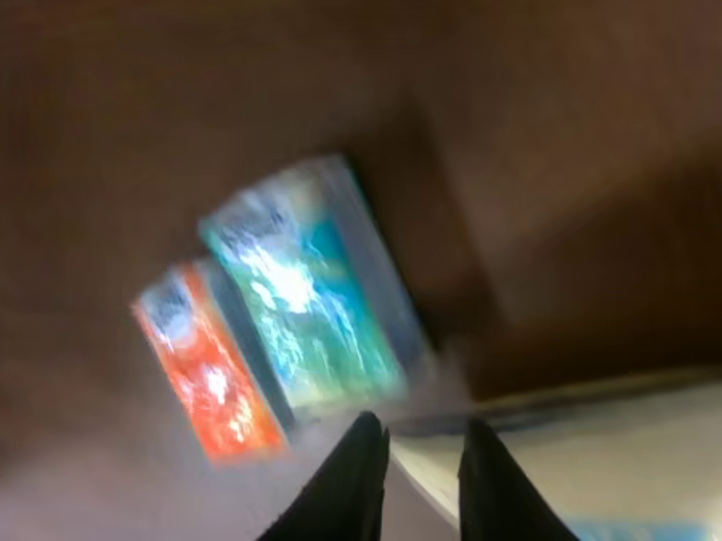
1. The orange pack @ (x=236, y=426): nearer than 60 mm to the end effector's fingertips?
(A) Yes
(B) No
B
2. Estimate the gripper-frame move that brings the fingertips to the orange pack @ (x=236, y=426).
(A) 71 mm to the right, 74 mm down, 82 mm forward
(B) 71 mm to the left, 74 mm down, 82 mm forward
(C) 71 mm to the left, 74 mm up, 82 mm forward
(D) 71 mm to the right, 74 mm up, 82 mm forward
B
